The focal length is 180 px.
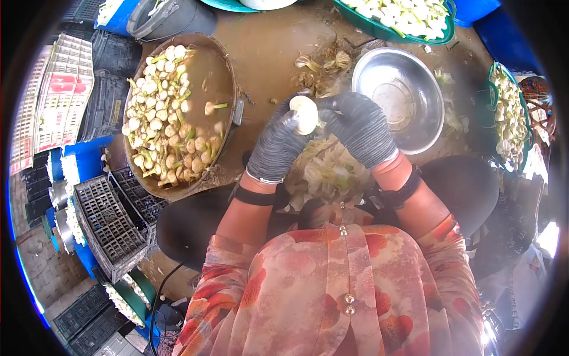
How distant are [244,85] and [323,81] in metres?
0.304

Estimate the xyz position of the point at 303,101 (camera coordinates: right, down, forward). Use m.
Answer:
(0.026, -0.117, 0.248)

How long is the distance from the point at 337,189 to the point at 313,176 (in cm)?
7.8

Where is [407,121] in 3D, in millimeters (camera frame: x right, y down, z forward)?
(451, -221, 538)

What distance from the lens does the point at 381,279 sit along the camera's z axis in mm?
156

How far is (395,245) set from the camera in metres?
0.188

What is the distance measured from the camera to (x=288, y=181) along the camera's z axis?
0.659m

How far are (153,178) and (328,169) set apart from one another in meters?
0.714

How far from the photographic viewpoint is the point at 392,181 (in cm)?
23.5

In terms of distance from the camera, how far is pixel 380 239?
0.199 m

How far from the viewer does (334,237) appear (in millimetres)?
222

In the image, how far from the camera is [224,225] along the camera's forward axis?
300 mm

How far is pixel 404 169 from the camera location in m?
0.228

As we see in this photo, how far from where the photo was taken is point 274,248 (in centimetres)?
23.2

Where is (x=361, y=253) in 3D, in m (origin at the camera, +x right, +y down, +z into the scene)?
(0.088, 0.084, 0.188)
